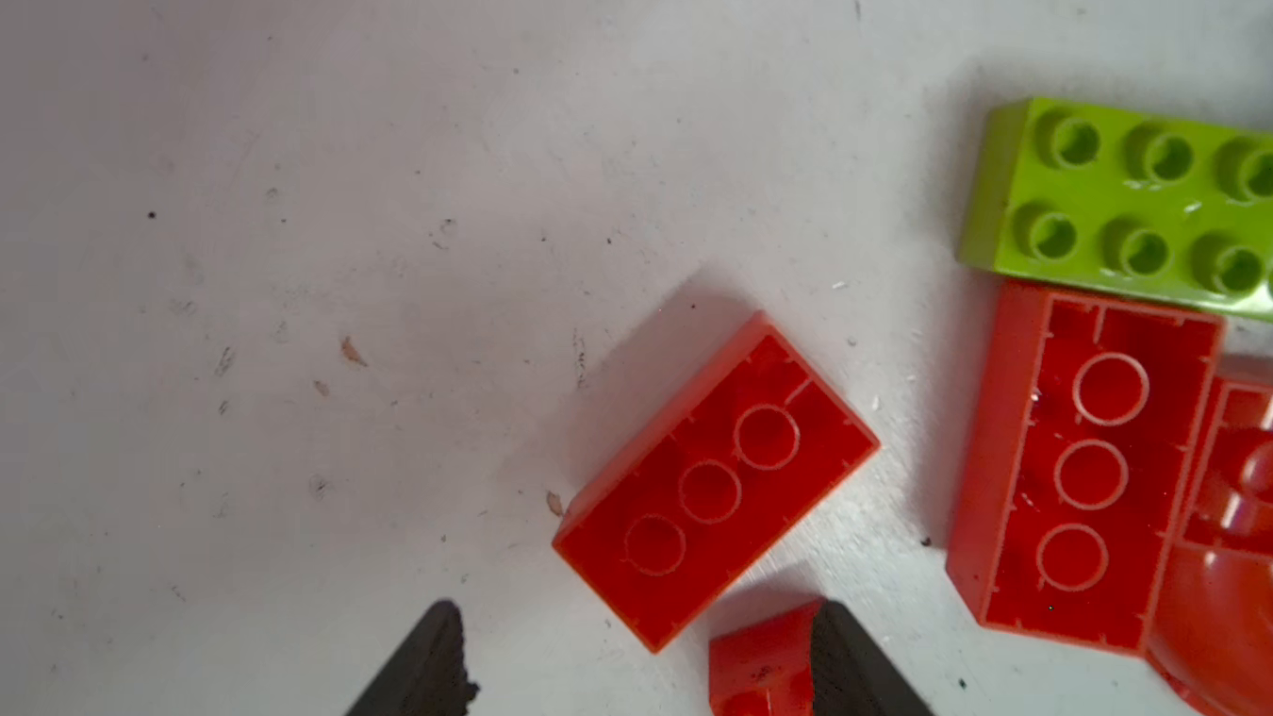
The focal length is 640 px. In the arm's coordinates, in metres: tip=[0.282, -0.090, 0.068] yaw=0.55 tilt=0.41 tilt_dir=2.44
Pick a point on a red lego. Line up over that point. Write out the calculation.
Red lego: at (748, 449)
Where the gripper would land: (657, 524)
Gap right in the image ≈ 0.019 m
Gap up in the image ≈ 0.015 m
Image right, in the arm's axes = (cos(yaw), sin(yaw)) = (cos(0.55), sin(0.55)) = (0.853, 0.523)
Image up, in the arm's axes = (-sin(yaw), cos(yaw)) = (-0.523, 0.853)
Move = gap right * image right + gap up * image up = 0.019 * (0.853, 0.523) + 0.015 * (-0.523, 0.853) = (0.008, 0.023) m
New position = tip + move = (0.282, -0.090) + (0.008, 0.023) = (0.290, -0.067) m
Length of the move = sqrt(0.008^2 + 0.023^2) = 0.024 m
Lined up before the move (within 0.02 m)? 0.024 >= 0.02, so no
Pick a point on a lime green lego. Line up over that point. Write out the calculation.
Lime green lego: at (1213, 217)
Where the gripper would land: (657, 524)
Gap right in the image ≈ 0.103 m
Gap up in the image ≈ 0.060 m
Image right, in the arm's axes = (cos(yaw), sin(yaw)) = (cos(0.55), sin(0.55)) = (0.853, 0.523)
Image up, in the arm's axes = (-sin(yaw), cos(yaw)) = (-0.523, 0.853)
Move = gap right * image right + gap up * image up = 0.103 * (0.853, 0.523) + 0.060 * (-0.523, 0.853) = (0.056, 0.105) m
New position = tip + move = (0.282, -0.090) + (0.056, 0.105) = (0.338, 0.015) m
Length of the move = sqrt(0.056^2 + 0.105^2) = 0.119 m
Lined up before the move (within 0.02 m)? 0.119 >= 0.02, so no
